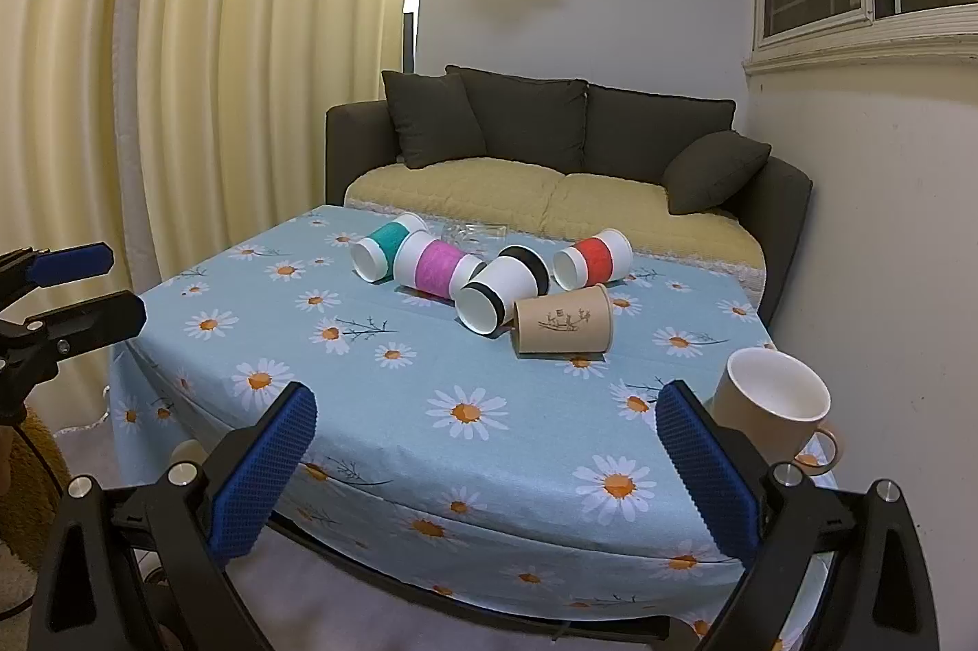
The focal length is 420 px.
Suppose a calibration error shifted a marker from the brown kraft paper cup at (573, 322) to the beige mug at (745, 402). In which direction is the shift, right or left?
right
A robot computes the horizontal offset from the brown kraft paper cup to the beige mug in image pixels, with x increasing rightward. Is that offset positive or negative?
positive
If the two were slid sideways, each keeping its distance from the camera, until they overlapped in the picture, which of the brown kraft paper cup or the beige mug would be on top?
the beige mug
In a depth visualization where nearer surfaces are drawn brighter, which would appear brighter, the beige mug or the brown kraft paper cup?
the beige mug
